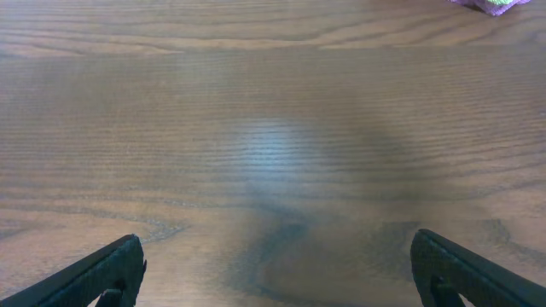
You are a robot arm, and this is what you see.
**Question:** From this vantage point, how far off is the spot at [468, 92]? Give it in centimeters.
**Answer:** It's 24.8 centimeters away.

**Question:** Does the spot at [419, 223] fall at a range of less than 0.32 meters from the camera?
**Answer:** yep

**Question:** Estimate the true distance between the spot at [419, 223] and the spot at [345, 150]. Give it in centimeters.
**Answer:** I'd say 7.2 centimeters.

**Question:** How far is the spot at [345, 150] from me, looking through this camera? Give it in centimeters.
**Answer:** About 21.9 centimeters.

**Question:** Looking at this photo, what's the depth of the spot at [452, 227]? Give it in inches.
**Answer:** The depth is 7.3 inches.

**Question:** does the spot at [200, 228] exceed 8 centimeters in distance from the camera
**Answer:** yep

